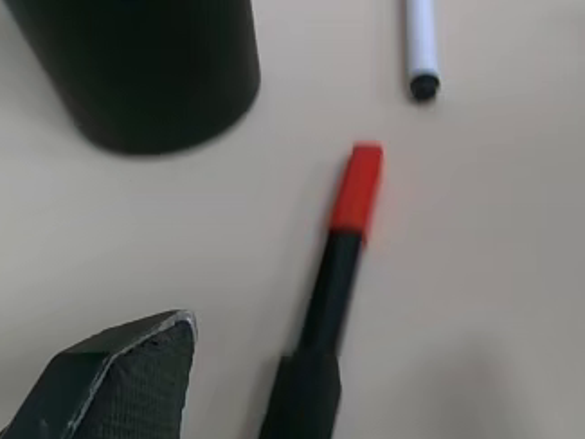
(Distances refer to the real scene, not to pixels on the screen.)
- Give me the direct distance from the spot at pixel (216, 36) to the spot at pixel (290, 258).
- 6.4cm
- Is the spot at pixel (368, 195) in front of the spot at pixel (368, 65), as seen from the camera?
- yes
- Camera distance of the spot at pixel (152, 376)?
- 8.9cm
